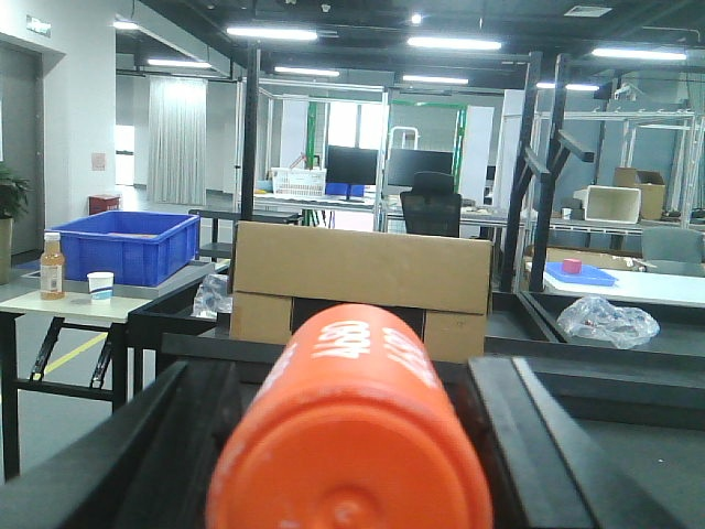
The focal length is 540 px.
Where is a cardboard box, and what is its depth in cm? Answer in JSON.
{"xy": [364, 270], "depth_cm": 95.6}
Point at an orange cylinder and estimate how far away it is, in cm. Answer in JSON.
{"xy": [353, 440], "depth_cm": 7.8}
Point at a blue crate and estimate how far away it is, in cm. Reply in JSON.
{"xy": [121, 245], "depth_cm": 151.4}
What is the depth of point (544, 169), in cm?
158.7
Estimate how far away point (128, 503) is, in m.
0.071
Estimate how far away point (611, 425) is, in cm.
93.1
